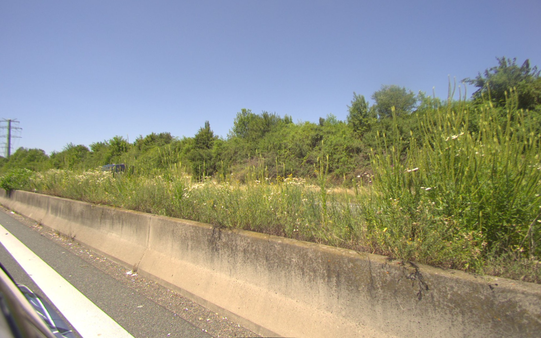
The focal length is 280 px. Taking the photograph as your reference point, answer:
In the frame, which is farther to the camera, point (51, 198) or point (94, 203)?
point (51, 198)

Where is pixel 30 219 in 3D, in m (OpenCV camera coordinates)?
(-7.46, 1.57, 8.88)

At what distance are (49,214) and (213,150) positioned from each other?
3646 cm

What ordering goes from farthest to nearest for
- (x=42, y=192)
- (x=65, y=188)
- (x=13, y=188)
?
1. (x=13, y=188)
2. (x=42, y=192)
3. (x=65, y=188)

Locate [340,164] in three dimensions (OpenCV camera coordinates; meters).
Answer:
(7.09, -0.34, 27.00)

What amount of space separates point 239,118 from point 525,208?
5778 cm

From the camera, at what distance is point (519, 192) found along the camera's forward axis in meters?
2.01

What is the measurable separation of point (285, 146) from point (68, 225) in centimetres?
2761

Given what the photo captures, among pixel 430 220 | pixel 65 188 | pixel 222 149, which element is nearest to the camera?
pixel 65 188

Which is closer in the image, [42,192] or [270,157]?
[42,192]

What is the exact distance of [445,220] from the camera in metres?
10.8

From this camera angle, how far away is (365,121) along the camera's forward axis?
29683 mm

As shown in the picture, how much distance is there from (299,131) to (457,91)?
31.2 metres

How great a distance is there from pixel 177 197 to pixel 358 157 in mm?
24194

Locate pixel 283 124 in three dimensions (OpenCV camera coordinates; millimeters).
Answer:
(2306, -5764, 38271)

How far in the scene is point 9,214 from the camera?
34.8 ft

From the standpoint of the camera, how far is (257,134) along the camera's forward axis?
3885 cm

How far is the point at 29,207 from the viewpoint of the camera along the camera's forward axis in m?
9.77

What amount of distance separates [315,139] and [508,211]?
94.3 ft

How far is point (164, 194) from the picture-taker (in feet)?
14.4

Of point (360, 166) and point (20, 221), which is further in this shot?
point (360, 166)

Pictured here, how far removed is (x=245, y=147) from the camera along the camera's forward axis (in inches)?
1519

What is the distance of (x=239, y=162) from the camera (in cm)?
3918
